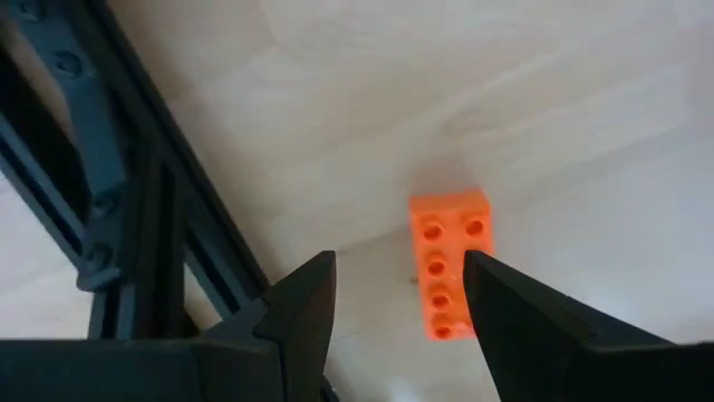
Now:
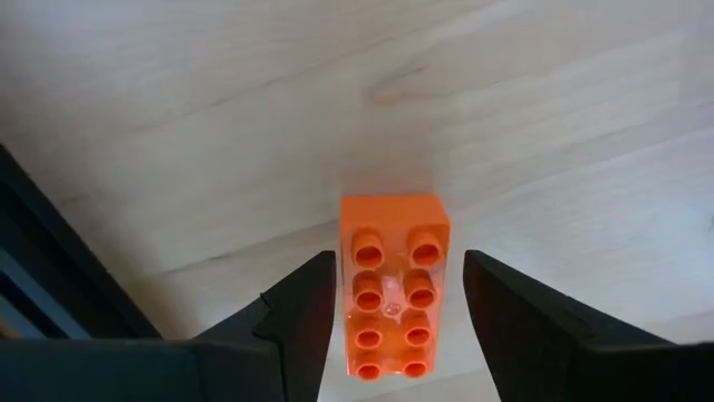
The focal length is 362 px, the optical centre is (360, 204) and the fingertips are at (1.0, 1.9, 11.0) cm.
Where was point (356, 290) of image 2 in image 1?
[427, 261]
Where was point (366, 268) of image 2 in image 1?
[432, 243]
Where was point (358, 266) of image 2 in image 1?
[426, 243]
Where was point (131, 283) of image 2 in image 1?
[273, 273]
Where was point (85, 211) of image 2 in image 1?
[250, 220]
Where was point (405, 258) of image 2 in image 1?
[460, 233]
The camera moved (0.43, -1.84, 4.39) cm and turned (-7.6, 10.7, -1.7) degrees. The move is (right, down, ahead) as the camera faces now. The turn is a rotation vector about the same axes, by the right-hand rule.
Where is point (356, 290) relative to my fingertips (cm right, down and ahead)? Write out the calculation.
Match in image 1: (427, 261)
Lens distortion: small
With the camera's turn undone = (427, 261) rotated by (7.6, -10.7, 1.7) degrees = (357, 213)
Shift in y = 213 − 290 = -77 px
Pixels from centre = 213 − 204 = 9 px
Depth = (focal length × move down − pixels from centre × move ahead) ÷ shift = (362 × (-1.84) − 9 × 4.39) ÷ (-77) = (-666.08 − 39.51) ÷ (-77) = -705.59 ÷ (-77) = 9.2 cm
Right of the camera = (x − centre x) × depth ÷ focal length = (356 − 360) × 9.2 ÷ 362 = -0.1 cm
Down from the camera = (y − centre y) × depth ÷ focal length = (290 − 204) × 9.2 ÷ 362 = 2.2 cm
From the fingertips = (right, down, depth) − fingertips = (-0.1, 2.2, 9.2) − (1.0, 1.9, 11.0) = (-1.1, 0.3, -1.8) cm
Is that point where the fingertips would close? yes
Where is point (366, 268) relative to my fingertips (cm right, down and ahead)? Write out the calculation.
Match in image 1: (432, 243)
Lens distortion: small
With the camera's turn undone = (432, 243) rotated by (7.6, -10.7, 1.7) degrees = (363, 195)
Shift in y = 195 − 268 = -73 px
Pixels from centre = 195 − 204 = -9 px
Depth = (focal length × move down − pixels from centre × move ahead) ÷ shift = (362 × (-1.84) − (-9) × 4.39) ÷ (-73) = (-666.08 − (-39.51)) ÷ (-73) = -626.57 ÷ (-73) = 8.6 cm
Right of the camera = (x − centre x) × depth ÷ focal length = (366 − 360) × 8.6 ÷ 362 = 0.1 cm
Down from the camera = (y − centre y) × depth ÷ focal length = (268 − 204) × 8.6 ÷ 362 = 1.5 cm
From the fingertips = (right, down, depth) − fingertips = (0.1, 1.5, 8.6) − (1.0, 1.9, 11.0) = (-0.9, -0.4, -2.4) cm
Is that point where the fingertips would close? maybe
